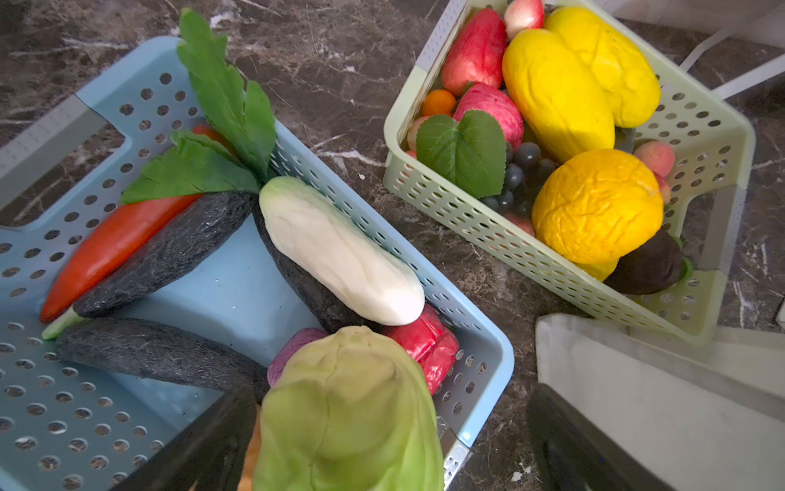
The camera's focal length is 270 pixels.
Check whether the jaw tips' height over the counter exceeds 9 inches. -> No.
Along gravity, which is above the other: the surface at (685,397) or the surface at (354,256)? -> surface at (685,397)
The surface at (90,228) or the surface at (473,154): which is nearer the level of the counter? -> surface at (90,228)
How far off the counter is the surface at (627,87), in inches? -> 3.2
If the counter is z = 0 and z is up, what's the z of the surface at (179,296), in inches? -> 0.0
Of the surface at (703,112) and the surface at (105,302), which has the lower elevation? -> surface at (105,302)
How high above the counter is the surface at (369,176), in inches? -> 0.0
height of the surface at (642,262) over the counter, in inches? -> 2.7
